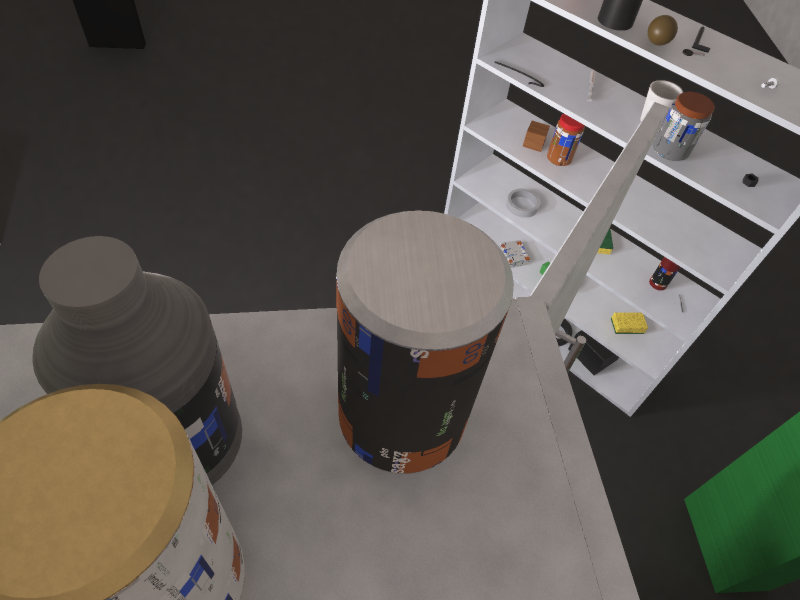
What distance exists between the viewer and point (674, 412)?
1.865 meters

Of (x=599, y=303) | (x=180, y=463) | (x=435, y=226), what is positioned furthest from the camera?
(x=599, y=303)

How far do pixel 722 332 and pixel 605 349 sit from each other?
0.511 m

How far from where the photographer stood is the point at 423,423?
0.831 feet

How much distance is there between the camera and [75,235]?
2.110 meters

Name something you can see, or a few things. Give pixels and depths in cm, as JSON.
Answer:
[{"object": "bottle", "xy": [136, 342], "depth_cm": 20.9}]

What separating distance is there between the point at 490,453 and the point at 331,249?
1887 millimetres

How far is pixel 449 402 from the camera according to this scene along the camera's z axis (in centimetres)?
24.3

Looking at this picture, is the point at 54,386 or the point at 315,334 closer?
the point at 54,386

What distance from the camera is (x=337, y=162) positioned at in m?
2.436

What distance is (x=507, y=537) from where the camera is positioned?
0.941ft

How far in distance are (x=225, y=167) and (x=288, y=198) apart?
0.989ft

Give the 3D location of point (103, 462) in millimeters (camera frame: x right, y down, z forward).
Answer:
(-83, 46, 171)

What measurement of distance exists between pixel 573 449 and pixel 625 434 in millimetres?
1633

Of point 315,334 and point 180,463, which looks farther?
point 315,334

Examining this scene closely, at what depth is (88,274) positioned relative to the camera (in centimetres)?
19.8

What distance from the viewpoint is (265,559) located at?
0.896ft

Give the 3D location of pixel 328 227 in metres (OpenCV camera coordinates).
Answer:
(-0.261, -0.264, 2.221)
